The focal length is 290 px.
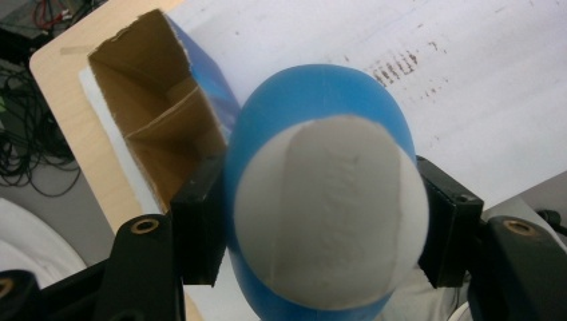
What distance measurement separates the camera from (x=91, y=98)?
0.497 m

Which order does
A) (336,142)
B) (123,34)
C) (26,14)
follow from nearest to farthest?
(336,142)
(123,34)
(26,14)

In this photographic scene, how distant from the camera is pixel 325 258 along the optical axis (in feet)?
0.215

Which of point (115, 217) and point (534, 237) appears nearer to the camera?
point (534, 237)

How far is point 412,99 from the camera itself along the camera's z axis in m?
0.418

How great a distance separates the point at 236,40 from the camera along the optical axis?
45.2 cm

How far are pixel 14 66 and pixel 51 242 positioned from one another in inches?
30.51

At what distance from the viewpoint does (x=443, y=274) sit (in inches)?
3.12

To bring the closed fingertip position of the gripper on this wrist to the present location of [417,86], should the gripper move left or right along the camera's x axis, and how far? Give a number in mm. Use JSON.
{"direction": "right", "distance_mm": 184}

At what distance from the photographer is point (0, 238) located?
49.56 inches

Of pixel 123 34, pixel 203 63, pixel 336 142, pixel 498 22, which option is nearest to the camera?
pixel 336 142

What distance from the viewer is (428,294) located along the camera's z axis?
0.541 m

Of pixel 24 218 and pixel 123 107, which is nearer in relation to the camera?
pixel 123 107

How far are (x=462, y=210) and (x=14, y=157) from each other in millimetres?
1766

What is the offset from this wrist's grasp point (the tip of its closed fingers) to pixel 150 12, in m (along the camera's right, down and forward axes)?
(-0.149, -0.163, 0.188)

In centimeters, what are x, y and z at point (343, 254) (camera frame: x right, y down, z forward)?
(1.3, 2.1, 6.5)

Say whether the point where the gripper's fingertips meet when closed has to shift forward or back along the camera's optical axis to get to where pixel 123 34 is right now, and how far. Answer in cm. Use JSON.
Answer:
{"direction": "forward", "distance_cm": 19.5}

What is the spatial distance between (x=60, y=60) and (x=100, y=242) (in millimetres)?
1004

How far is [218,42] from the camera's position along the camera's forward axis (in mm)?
456

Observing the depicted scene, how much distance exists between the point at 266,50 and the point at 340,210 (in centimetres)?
42.4

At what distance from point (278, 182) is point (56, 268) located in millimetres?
1603

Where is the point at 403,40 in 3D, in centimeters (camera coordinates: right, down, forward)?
(17.3, -17.4, 41.8)

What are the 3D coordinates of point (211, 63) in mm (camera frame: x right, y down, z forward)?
(-102, -139, 413)

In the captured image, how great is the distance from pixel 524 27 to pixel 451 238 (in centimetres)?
47.7

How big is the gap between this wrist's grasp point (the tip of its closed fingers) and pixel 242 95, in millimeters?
363

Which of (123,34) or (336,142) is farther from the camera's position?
(123,34)

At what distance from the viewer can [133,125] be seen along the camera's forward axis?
12.96 inches
